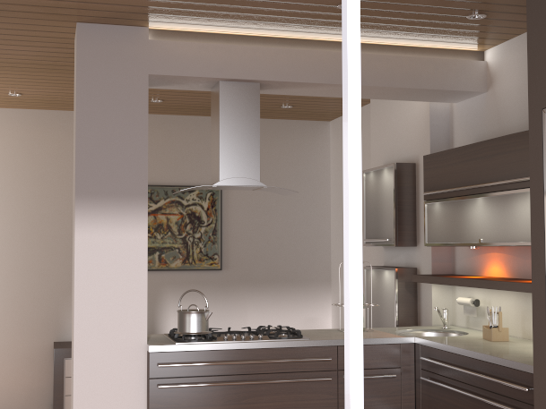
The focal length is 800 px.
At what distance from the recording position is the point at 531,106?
3.59 metres

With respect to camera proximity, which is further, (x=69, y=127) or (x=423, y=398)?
(x=69, y=127)

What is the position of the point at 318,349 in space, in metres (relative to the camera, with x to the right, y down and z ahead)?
(0.26, 0.84, 4.61)

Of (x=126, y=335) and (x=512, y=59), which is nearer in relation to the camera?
(x=126, y=335)

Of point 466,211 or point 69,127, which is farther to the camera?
point 69,127

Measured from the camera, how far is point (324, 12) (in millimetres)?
4268

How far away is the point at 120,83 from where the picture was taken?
446 cm

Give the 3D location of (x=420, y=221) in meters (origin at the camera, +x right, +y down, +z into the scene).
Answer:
(1.04, 0.12, 5.63)

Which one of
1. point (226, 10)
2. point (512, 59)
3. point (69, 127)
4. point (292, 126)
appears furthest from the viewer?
point (292, 126)

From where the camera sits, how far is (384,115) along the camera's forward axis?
6.27 metres

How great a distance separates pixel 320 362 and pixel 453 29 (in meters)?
2.08

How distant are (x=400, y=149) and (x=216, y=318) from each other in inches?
103

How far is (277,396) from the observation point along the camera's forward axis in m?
4.53

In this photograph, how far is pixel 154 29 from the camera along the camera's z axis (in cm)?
456

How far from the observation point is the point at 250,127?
4.73 meters

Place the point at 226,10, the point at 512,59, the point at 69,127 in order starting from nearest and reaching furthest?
the point at 226,10 → the point at 512,59 → the point at 69,127

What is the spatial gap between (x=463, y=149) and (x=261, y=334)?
5.31ft

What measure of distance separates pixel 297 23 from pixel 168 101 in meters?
2.57

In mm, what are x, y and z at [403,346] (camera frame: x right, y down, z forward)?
(775, 850, 4754)

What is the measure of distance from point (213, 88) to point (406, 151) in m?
1.72

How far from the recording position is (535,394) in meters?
3.53

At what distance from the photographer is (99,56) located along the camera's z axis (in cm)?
444

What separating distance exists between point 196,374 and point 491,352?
1.59 metres
